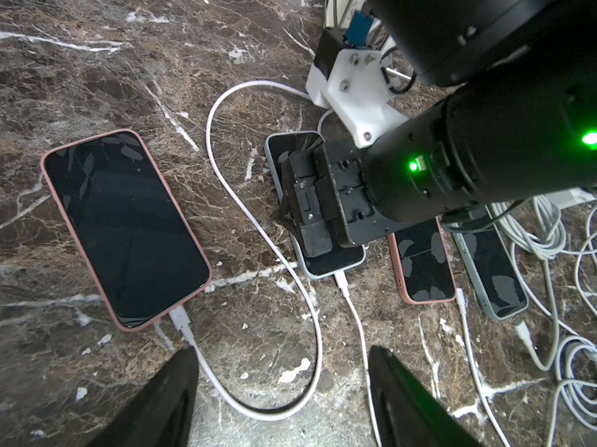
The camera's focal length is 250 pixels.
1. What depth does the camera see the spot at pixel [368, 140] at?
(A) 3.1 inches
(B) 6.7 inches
B
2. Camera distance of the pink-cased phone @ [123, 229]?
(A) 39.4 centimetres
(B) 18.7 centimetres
B
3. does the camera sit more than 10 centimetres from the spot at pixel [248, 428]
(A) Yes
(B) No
A
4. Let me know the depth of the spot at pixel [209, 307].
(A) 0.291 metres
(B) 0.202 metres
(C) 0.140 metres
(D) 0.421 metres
B
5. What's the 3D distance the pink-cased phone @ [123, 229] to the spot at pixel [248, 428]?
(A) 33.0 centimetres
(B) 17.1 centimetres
B
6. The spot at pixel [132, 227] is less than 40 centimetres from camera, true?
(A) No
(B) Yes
B
